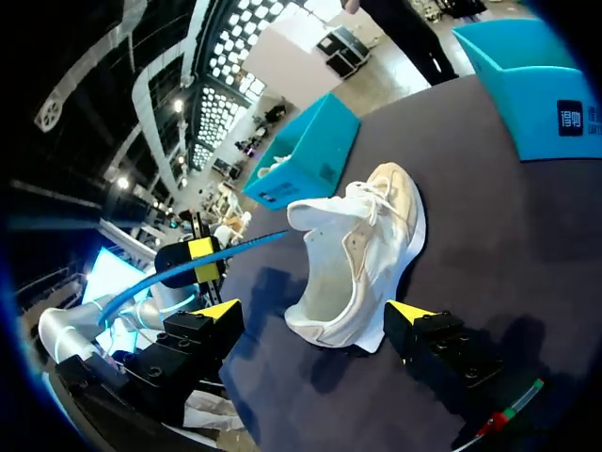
Question: Is the shoe at <361, 250> more than 9.4 cm from where the picture was taken? (yes/no)
Answer: yes

Question: Is the surface at <318, 401> more than 9 cm from where the picture was taken? (yes/no)
Answer: yes

Question: Let me know the depth of the surface at <202, 328>. I need it in cm.
Answer: 6.4 cm

Question: The surface at <425, 145> and the surface at <205, 192>: which of them is farther from the lens?
Answer: the surface at <205, 192>

